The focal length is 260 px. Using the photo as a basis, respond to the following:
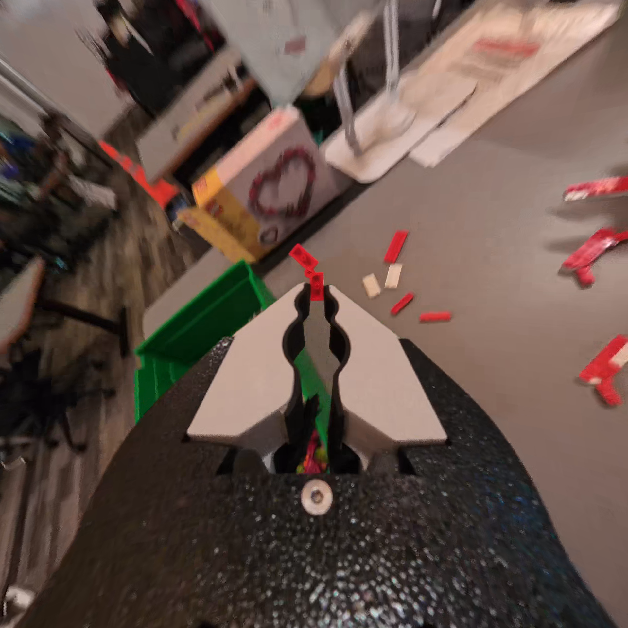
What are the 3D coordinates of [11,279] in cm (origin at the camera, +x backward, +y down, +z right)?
(-343.1, -44.5, -393.8)

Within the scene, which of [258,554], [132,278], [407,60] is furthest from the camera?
[132,278]

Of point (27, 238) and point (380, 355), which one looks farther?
point (27, 238)

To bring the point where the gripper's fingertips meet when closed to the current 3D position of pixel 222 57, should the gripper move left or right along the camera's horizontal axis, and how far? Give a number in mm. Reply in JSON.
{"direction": "left", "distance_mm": 560}

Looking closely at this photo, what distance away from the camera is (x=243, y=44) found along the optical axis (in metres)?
0.265

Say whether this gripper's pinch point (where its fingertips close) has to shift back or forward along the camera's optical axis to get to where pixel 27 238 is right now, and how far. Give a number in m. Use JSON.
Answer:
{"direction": "forward", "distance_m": 2.811}

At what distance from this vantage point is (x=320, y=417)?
232mm

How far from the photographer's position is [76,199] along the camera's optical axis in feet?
16.293

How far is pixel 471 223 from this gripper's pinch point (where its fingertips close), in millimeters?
281

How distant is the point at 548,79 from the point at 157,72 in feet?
8.477

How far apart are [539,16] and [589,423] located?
0.596 metres

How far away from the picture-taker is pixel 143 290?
2375mm

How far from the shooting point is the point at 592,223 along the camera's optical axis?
26.8cm

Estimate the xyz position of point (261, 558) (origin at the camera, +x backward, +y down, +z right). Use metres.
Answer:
(-0.042, 0.039, -0.008)

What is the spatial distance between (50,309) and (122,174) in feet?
11.814

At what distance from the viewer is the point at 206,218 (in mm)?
402

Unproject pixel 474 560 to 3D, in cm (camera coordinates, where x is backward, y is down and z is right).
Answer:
(-4.2, 4.0, 2.6)

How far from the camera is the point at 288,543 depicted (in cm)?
4.4

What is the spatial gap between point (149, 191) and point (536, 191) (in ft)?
10.782

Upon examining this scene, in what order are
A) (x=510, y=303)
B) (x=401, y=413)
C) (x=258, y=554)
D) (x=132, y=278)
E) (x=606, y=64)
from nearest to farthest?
(x=258, y=554)
(x=401, y=413)
(x=510, y=303)
(x=606, y=64)
(x=132, y=278)

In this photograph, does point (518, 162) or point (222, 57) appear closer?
point (518, 162)

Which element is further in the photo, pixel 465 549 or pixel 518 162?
pixel 518 162

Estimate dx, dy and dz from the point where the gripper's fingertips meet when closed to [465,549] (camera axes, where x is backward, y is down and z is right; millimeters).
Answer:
(109, 54, 25)

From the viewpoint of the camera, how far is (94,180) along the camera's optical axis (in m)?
4.901

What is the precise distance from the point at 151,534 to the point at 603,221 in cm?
40.8

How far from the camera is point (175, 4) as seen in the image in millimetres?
2220

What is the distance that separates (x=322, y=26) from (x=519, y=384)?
437 mm
